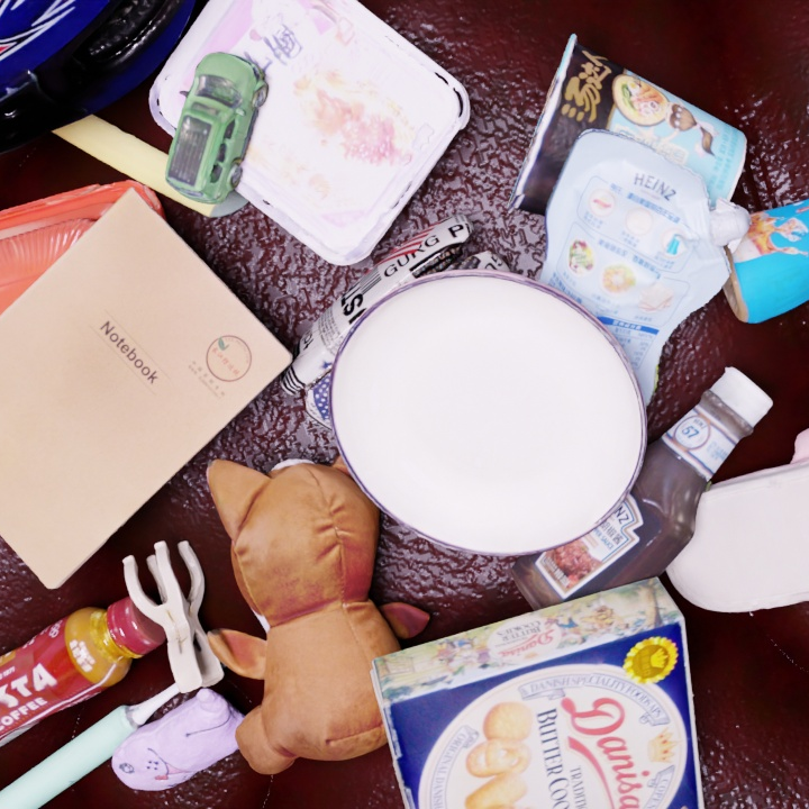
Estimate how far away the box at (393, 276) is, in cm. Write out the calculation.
Opposite edges: (282, 388), (472, 223)
Actual span: about 16.3 cm
Span in the image = sqrt((472 - 282)^2 + (388 - 223)^2) = 252 px
Focal length: about 1030 px
Distance from the camera = focal length * actual span / span in the image = 1030 * 16.3 / 252 = 66.6 cm
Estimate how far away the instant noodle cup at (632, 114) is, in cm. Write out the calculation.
Opposite edges: (530, 144), (747, 144)
Actual span: about 13.1 cm
Span in the image = 747 - 530 = 217 px
Distance from the camera = focal length * actual span / span in the image = 1030 * 13.1 / 217 = 62.2 cm
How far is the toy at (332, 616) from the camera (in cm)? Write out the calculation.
Opposite edges: (318, 463), (318, 759)
Actual span: about 19.1 cm
Span in the image = 759 - 463 = 296 px
Distance from the camera = focal length * actual span / span in the image = 1030 * 19.1 / 296 = 66.5 cm
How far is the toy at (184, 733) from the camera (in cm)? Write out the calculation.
Opposite edges: (121, 781), (235, 709)
Actual span: about 9.3 cm
Span in the image = sqrt((235 - 121)^2 + (781 - 709)^2) = 135 px
Distance from the camera = focal length * actual span / span in the image = 1030 * 9.3 / 135 = 71.0 cm
